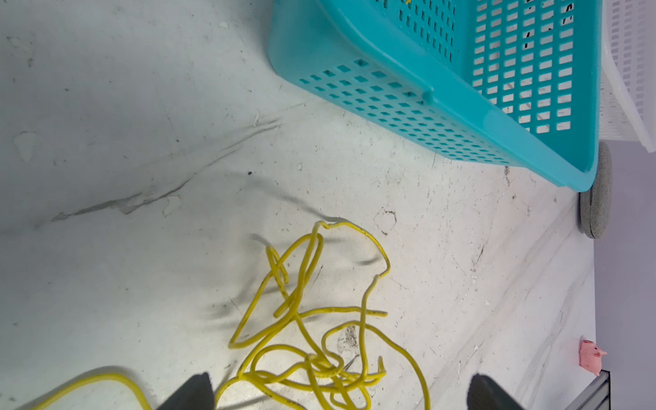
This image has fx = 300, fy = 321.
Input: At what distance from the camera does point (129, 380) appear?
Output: 0.141 m.
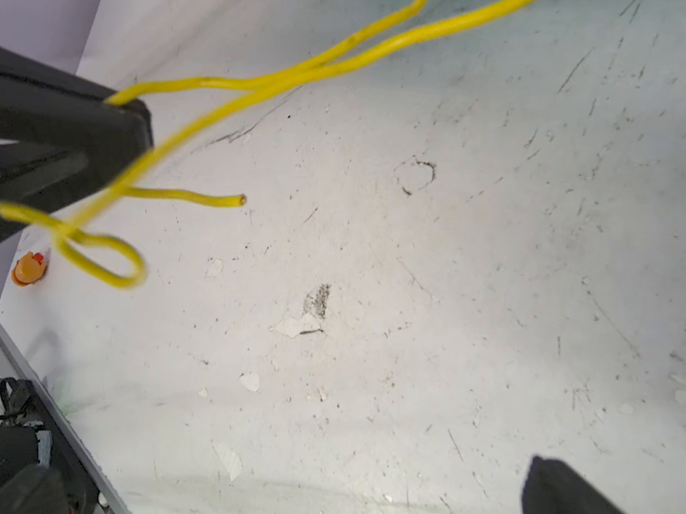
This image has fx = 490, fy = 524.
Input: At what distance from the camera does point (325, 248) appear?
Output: 0.295 m.
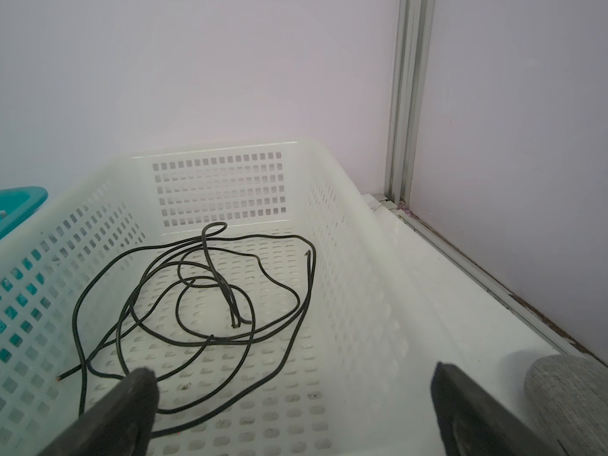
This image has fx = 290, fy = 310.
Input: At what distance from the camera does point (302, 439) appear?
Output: 0.192 m.
